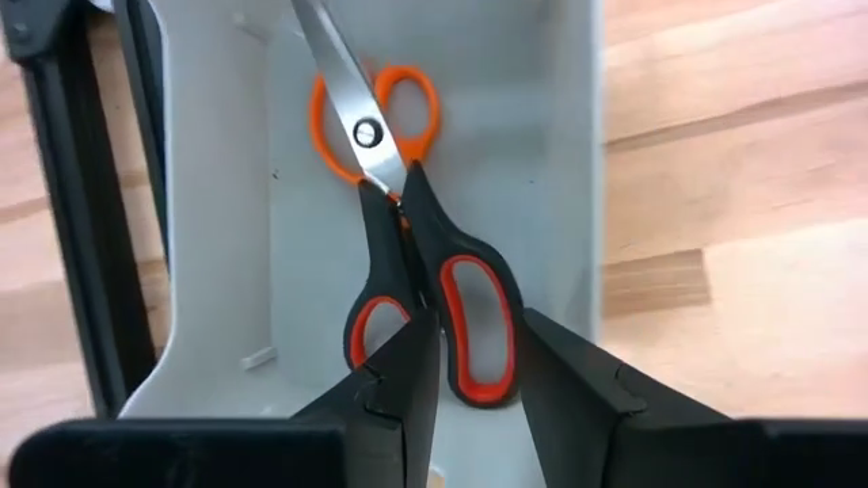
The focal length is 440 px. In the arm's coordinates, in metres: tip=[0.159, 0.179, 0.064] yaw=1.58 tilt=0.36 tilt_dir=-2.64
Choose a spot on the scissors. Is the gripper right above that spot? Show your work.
Scissors: at (429, 246)
Spot straight below the gripper: (495, 286)
Gap right in the image ≈ -0.022 m
Gap up in the image ≈ 0.018 m
Image right, in the arm's axes = (cos(yaw), sin(yaw)) = (cos(1.58), sin(1.58)) = (-0.009, 1.000)
Image up, in the arm's axes = (-sin(yaw), cos(yaw)) = (-1.000, -0.009)
Move = gap right × image right + gap up × image up = -0.022 × (-0.009, 1.000) + 0.018 × (-1.000, -0.009) = (-0.018, -0.022) m
Goal = tip + move = (0.159, 0.179) + (-0.018, -0.022) = (0.141, 0.157) m
Length of the move = √((-0.018)² + (-0.022)²) = 0.028 m
Lined up (within 0.02 m)? 0.028 ≥ 0.02, so no
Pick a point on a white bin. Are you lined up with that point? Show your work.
White bin: at (266, 231)
Spot straight below the gripper: (495, 286)
Gap right in the image ≈ -0.105 m
Gap up in the image ≈ 0.024 m
Image right, in the arm's axes = (cos(yaw), sin(yaw)) = (cos(1.58), sin(1.58)) = (-0.009, 1.000)
Image up, in the arm's axes = (-sin(yaw), cos(yaw)) = (-1.000, -0.009)
Move = gap right × image right + gap up × image up = -0.105 × (-0.009, 1.000) + 0.024 × (-1.000, -0.009) = (-0.023, -0.105) m
Goal = tip + move = (0.159, 0.179) + (-0.023, -0.105) = (0.136, 0.074) m
Length of the move = √((-0.023)² + (-0.105)²) = 0.107 m
Lined up (within 0.02 m)? 0.107 ≥ 0.02, so no
